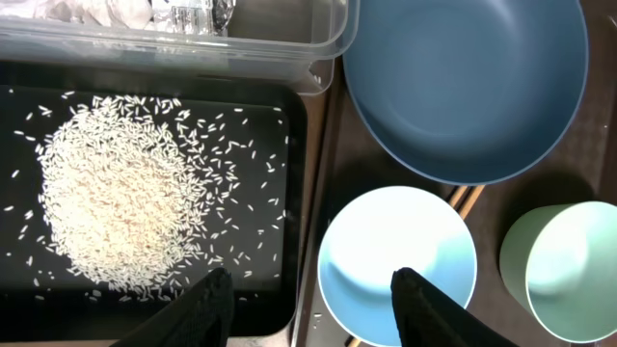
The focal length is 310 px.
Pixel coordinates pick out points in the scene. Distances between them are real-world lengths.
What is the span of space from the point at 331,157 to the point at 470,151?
126 millimetres

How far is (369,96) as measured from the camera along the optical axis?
275 mm

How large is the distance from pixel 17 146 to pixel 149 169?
0.10 meters

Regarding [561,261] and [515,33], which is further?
[561,261]

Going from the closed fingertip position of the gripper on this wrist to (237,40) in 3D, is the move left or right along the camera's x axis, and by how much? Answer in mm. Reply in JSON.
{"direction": "left", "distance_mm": 37}

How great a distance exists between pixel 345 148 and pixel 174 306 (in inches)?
8.76

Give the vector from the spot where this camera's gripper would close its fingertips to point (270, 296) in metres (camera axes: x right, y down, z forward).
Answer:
(-0.034, 0.073, 0.177)

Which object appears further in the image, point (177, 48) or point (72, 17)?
point (72, 17)

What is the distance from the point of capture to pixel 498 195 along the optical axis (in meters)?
0.30

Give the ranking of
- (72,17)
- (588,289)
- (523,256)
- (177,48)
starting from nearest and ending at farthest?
(177,48) < (72,17) < (523,256) < (588,289)

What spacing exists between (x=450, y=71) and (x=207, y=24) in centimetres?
21.2

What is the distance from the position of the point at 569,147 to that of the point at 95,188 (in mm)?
433

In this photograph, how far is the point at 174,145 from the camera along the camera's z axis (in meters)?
0.26

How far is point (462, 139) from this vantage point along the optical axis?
28.8cm

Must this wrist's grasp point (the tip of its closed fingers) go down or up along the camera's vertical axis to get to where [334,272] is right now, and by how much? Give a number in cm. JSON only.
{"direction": "down", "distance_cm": 5.0}

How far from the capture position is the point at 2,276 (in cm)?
24.2

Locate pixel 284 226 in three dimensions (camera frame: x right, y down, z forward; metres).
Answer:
(-0.022, 0.046, 0.272)

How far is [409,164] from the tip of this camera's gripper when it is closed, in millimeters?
166

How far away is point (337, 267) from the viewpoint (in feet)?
0.90

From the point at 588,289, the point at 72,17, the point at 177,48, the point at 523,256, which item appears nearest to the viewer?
the point at 177,48

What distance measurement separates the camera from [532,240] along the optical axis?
0.26 metres

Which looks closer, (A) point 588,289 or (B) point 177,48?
(B) point 177,48

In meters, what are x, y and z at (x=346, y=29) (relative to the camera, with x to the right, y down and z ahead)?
(0.019, -0.079, 0.169)

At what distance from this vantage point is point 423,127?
0.28m

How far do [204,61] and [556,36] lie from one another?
0.29 m

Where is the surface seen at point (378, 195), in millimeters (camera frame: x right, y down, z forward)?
(53, 16, 248)

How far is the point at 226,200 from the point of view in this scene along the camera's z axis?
0.863ft
